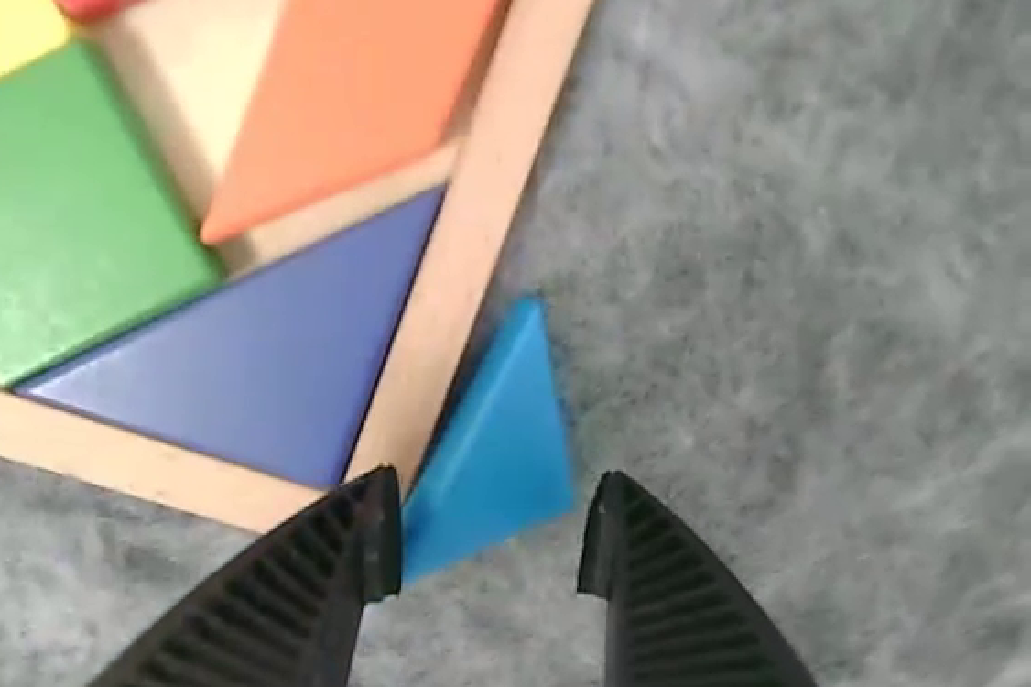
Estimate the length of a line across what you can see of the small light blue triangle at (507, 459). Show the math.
Real size ≈ 2.2 cm
Edges: (446, 427), (572, 494)
Size in the image = √((572 − 446)² + (494 − 427)²) = 143 px
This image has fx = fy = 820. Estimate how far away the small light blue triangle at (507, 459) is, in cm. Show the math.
Distance = focal length × real size / size in the image = 820 × 2.2 / 143 = 12.6 cm
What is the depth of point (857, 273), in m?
0.13
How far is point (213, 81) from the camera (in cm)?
11.5
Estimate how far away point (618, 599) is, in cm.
9.9
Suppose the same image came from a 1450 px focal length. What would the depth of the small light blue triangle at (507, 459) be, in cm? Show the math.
Distance = focal length × real size / size in the image = 1450 × 2.2 / 143 = 22.3 cm
